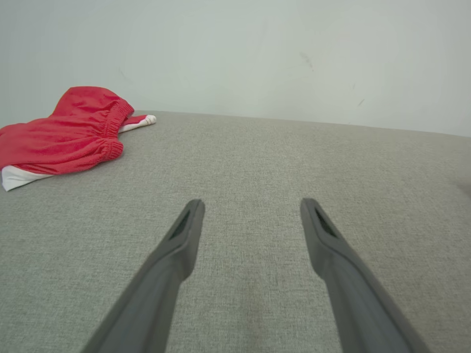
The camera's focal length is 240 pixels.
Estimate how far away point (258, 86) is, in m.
0.574
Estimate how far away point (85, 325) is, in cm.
14.9
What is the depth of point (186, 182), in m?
0.253
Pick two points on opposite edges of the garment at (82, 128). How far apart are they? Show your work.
Physical span ≈ 17.4 cm
Endpoints: (0, 170), (129, 105)
Span in pixels = √((129 − 0)² + (170 − 105)²) = 144 px
